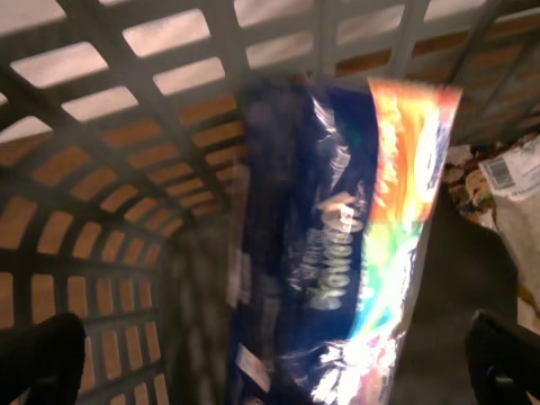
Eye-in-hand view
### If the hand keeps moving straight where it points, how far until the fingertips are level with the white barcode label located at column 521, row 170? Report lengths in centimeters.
The white barcode label located at column 521, row 170 is 17.1 centimeters ahead.

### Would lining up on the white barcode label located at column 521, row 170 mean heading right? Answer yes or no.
Yes.

